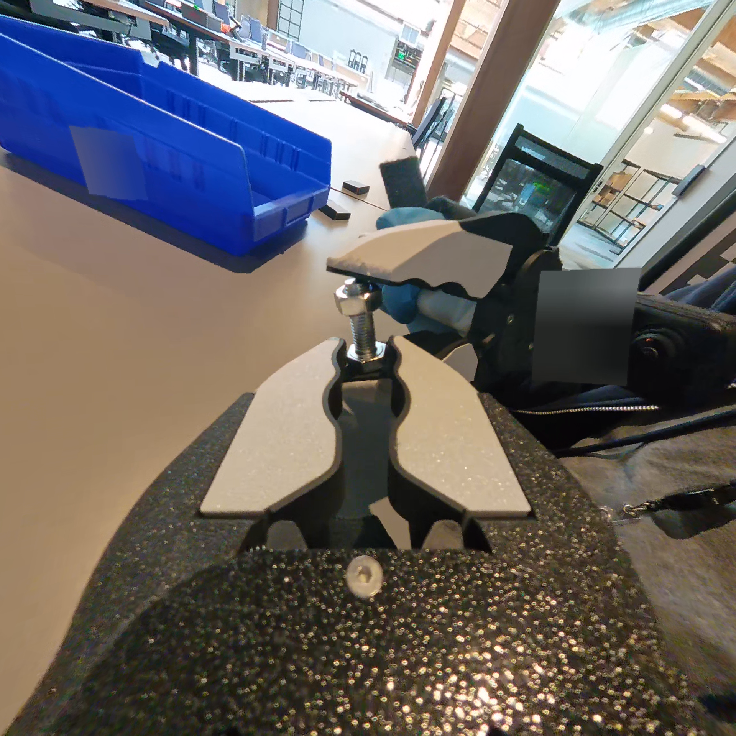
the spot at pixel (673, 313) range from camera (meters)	0.14
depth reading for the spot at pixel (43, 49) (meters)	0.32
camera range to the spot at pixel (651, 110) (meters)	2.17
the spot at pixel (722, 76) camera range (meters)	3.70
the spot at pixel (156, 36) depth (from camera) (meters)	3.00
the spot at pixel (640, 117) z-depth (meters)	2.20
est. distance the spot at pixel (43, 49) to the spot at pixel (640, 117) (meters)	3.29
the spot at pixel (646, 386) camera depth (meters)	0.14
